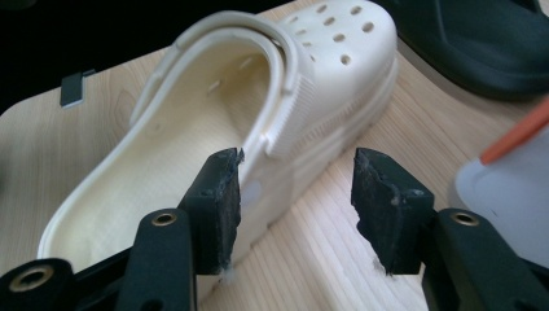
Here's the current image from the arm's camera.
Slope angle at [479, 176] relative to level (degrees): 11
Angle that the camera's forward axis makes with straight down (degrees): 35
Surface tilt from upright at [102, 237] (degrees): 63
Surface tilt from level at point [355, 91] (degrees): 74
